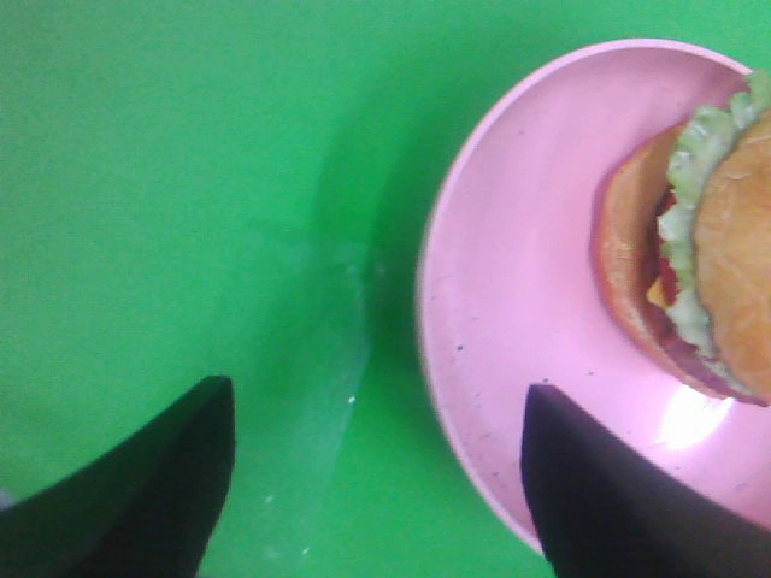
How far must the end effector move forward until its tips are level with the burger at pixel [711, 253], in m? Still 0.087 metres.
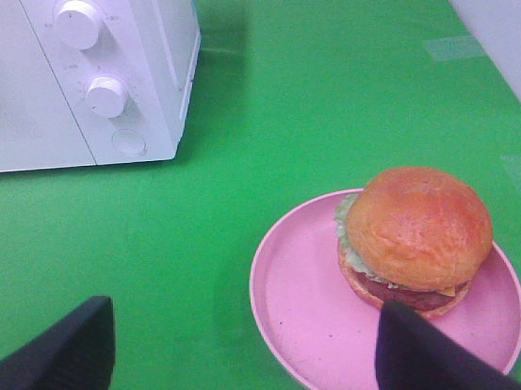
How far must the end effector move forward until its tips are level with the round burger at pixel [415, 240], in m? Still 0.183 metres.
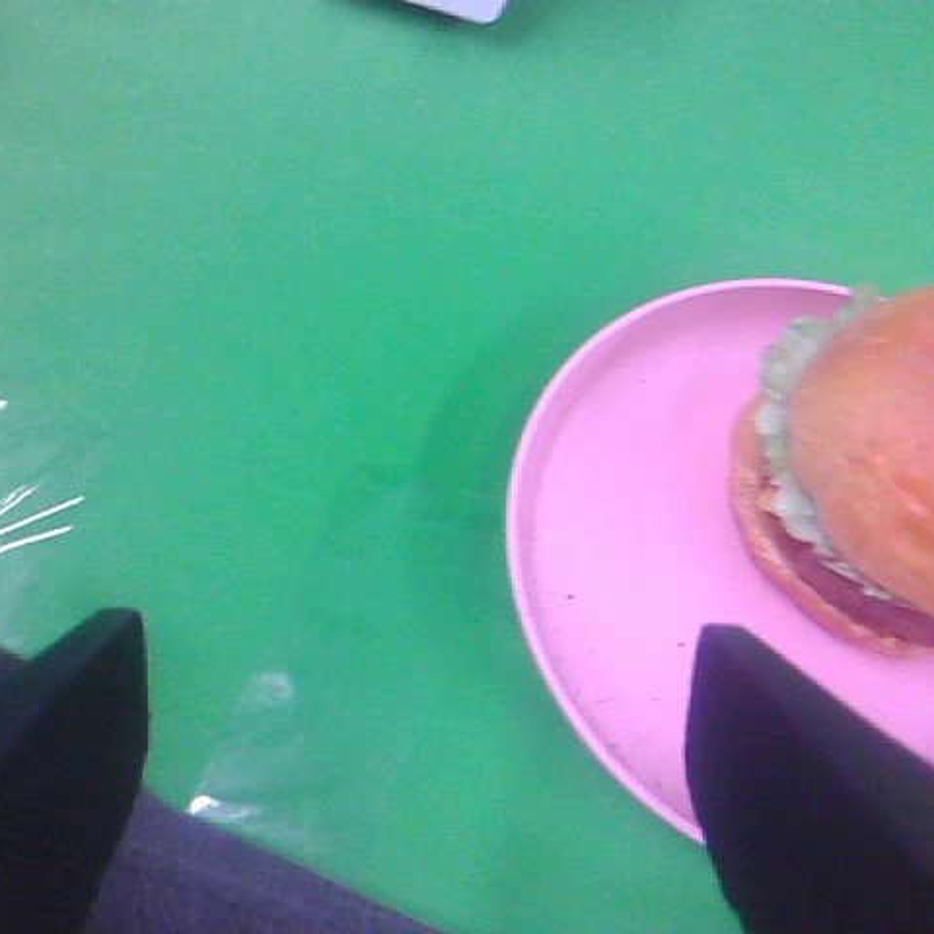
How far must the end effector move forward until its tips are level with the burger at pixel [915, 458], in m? Still 0.130 metres.
